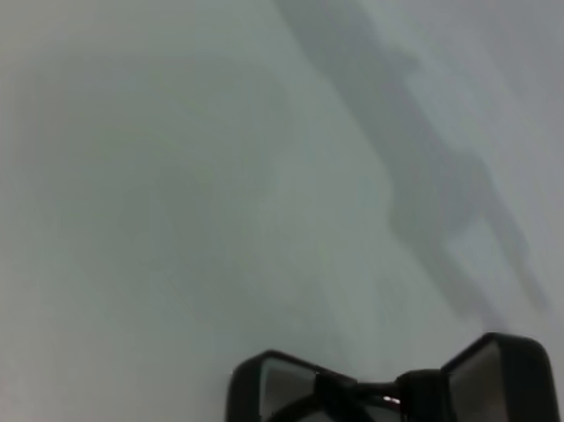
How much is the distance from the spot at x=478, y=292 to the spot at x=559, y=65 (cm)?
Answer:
26.1 centimeters
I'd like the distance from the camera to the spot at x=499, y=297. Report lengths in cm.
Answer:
38.3 centimeters
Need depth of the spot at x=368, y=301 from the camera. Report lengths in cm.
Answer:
31.3 centimeters
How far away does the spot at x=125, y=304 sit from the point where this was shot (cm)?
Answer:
23.6 centimeters
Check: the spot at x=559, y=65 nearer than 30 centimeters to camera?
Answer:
nope
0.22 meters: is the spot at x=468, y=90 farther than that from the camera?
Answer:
yep
